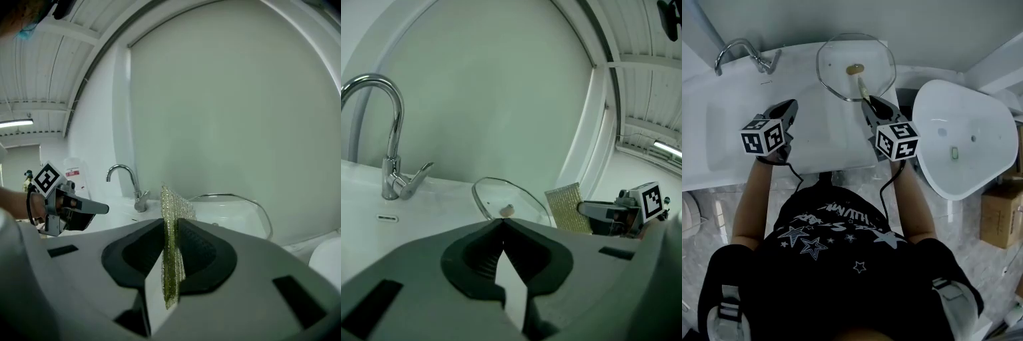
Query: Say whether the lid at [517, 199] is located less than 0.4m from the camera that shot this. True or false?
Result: False
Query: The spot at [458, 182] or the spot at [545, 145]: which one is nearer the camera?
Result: The spot at [458, 182]
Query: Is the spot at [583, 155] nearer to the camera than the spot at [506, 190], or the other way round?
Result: The spot at [506, 190]
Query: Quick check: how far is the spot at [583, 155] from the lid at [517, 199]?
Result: Approx. 1.006m
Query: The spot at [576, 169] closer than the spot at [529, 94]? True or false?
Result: False
